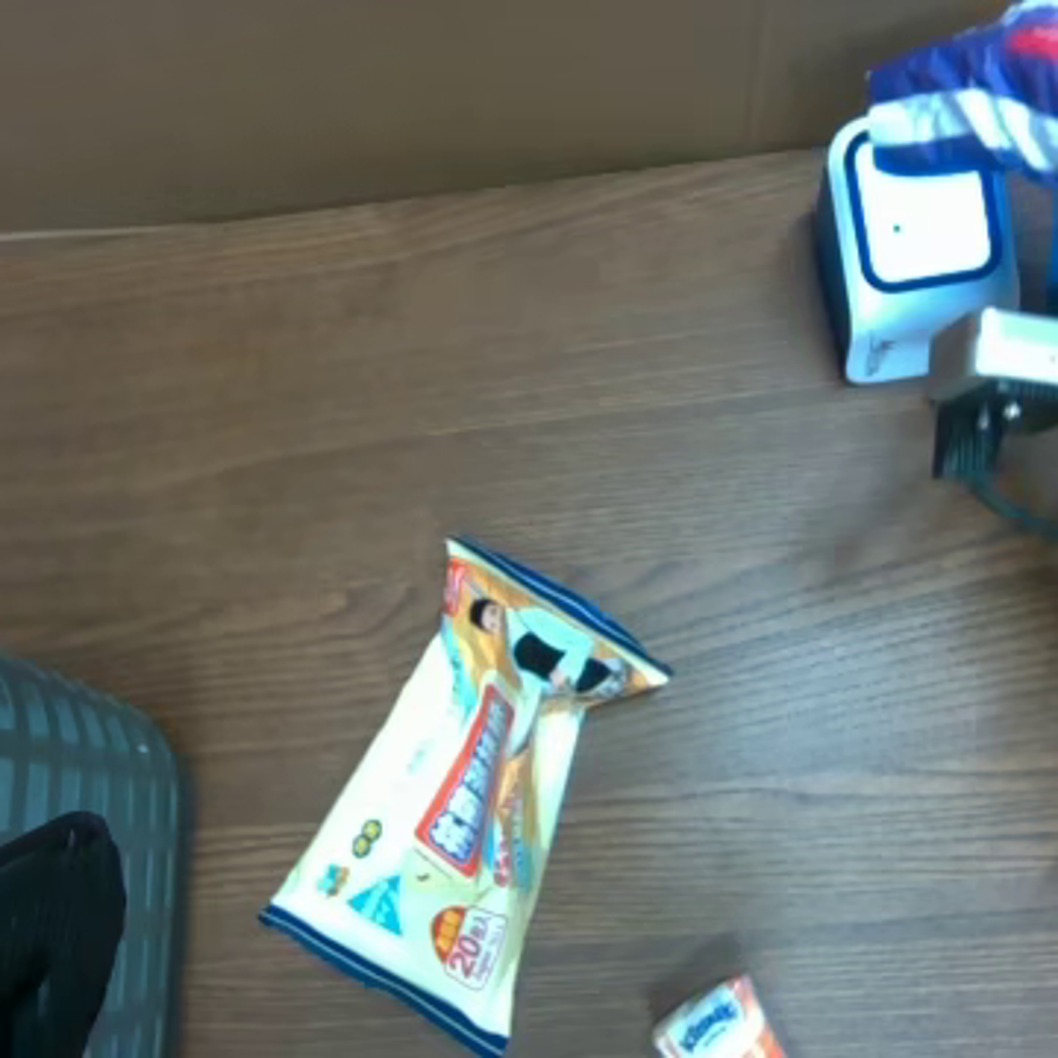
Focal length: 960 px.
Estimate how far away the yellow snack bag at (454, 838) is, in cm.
46.6
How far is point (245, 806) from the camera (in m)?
0.51
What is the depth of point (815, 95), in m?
0.56
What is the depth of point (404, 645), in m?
0.53
